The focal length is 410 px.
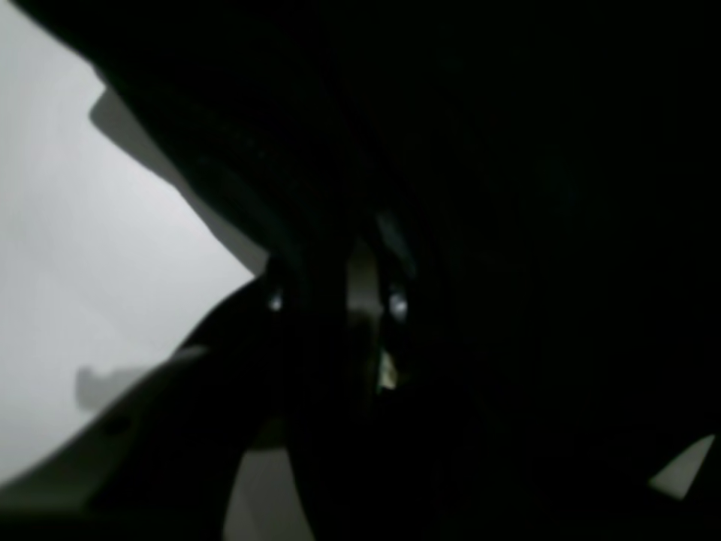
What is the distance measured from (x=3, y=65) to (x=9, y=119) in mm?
13

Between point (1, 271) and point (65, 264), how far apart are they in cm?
1.6

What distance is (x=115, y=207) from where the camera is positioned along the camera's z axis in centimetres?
10.5

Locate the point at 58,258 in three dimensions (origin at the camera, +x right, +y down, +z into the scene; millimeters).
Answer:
(-82, -3, 103)

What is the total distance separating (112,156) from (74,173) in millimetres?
11

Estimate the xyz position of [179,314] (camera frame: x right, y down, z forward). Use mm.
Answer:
(-52, 13, 112)

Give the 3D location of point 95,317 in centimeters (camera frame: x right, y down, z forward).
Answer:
(-7.4, 1.3, 10.8)

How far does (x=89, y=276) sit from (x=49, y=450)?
0.174 ft

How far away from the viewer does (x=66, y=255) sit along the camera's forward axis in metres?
0.104

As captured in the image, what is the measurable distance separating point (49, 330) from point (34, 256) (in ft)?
0.067

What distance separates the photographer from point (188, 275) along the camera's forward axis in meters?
0.111

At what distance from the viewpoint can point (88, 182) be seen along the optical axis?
0.103m

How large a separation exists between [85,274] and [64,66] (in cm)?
5.4

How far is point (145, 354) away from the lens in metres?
0.112

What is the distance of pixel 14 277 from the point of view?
10.1 cm

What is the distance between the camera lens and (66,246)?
0.340ft

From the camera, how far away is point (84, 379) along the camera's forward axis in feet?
0.359

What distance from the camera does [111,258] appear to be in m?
0.107
